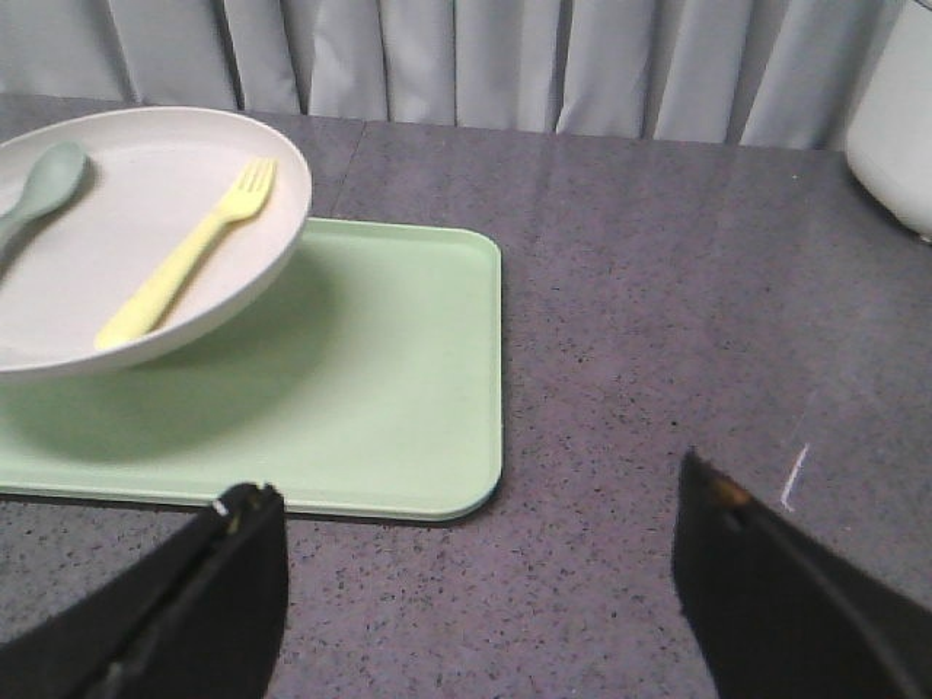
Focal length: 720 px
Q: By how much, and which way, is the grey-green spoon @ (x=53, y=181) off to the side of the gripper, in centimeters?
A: Close to 25.2 centimeters left.
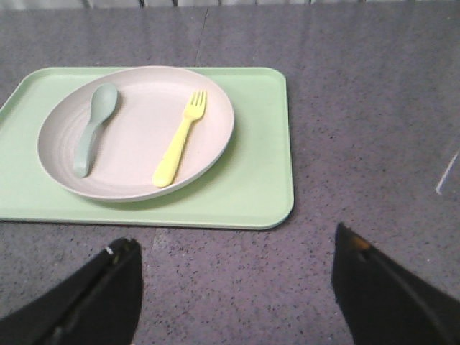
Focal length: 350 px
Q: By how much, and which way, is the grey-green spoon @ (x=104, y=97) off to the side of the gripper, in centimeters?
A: Close to 17.2 centimeters left.
